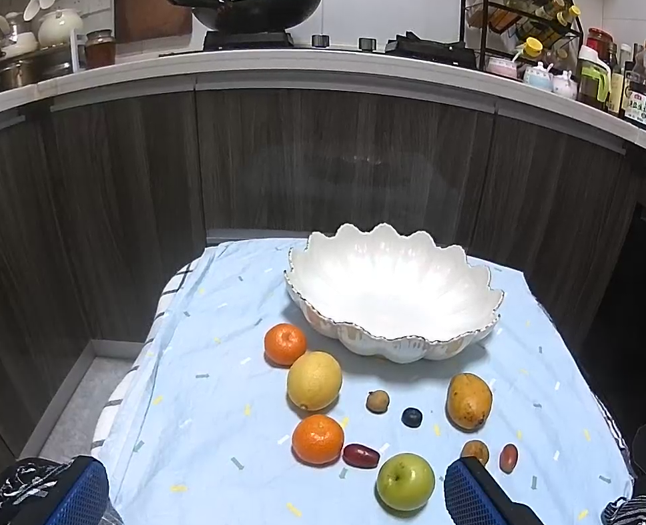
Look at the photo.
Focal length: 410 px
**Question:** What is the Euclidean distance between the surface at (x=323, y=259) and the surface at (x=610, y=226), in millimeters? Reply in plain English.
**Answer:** The segment joining the surface at (x=323, y=259) and the surface at (x=610, y=226) has a length of 765 mm.

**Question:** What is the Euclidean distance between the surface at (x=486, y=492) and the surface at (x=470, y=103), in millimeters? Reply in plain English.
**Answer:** The segment joining the surface at (x=486, y=492) and the surface at (x=470, y=103) has a length of 806 mm.

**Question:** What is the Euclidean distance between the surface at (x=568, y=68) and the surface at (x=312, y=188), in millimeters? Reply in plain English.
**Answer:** The segment joining the surface at (x=568, y=68) and the surface at (x=312, y=188) has a length of 863 mm.

